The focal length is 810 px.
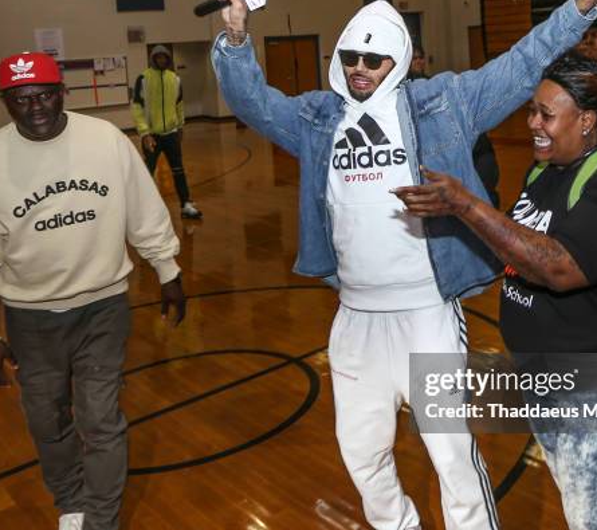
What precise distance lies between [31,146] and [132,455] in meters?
1.66

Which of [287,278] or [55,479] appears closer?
[55,479]

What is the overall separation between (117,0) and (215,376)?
14347 millimetres

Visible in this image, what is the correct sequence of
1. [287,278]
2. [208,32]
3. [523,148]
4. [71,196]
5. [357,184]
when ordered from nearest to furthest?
[357,184], [71,196], [287,278], [523,148], [208,32]

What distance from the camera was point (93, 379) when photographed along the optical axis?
2.77m

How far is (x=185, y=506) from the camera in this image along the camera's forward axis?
10.7ft

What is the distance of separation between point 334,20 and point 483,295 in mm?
16226

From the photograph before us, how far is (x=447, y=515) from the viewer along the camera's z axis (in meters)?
2.22

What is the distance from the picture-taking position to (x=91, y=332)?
9.12 ft

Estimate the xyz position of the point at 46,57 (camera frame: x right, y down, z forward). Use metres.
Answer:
(-0.79, -0.65, 2.59)

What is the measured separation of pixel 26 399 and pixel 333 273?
3.88ft

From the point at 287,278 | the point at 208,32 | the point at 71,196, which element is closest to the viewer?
the point at 71,196

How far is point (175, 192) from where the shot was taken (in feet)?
35.3

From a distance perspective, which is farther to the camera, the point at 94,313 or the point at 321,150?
the point at 94,313

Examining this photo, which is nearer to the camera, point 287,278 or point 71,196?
point 71,196

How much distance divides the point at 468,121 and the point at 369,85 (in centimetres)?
30

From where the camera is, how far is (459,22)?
875 inches

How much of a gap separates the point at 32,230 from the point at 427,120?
1302mm

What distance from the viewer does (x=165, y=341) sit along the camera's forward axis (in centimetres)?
520

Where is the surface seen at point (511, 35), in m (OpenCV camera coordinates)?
(5.14, -5.53, 19.33)

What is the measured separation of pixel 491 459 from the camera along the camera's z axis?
3360 mm

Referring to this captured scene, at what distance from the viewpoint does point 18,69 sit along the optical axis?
8.43ft

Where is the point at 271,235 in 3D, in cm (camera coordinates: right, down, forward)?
(-26, -28, 782)
